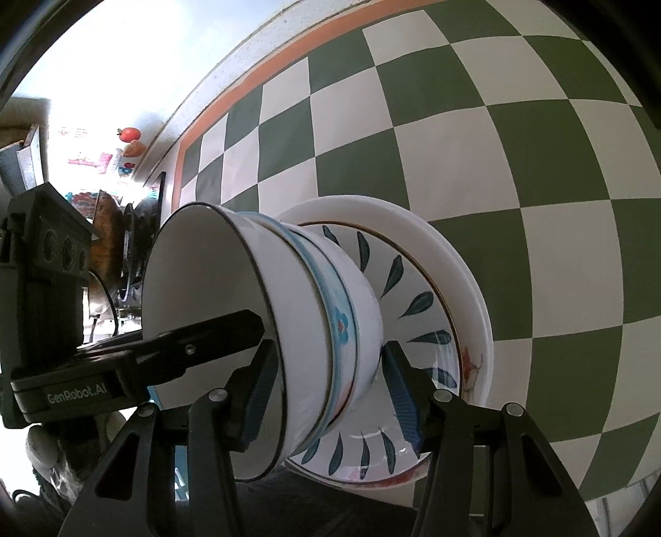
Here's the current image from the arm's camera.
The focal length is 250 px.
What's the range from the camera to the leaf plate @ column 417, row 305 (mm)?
124 millimetres
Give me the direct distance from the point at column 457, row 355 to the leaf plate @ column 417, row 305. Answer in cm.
3.3 centimetres
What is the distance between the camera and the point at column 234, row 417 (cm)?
6.7 centimetres
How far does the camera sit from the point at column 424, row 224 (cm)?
11.5 centimetres
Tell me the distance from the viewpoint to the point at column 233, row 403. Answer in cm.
7.2 centimetres
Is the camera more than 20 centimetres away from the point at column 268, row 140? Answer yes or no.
yes
